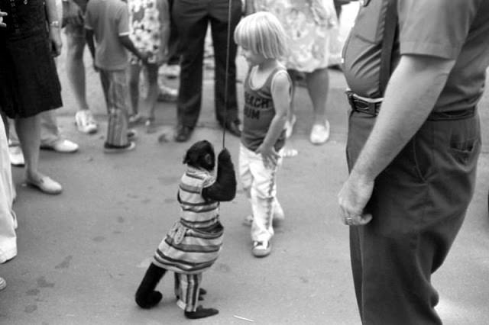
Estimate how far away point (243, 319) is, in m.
3.18
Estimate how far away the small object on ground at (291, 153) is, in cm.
512.9
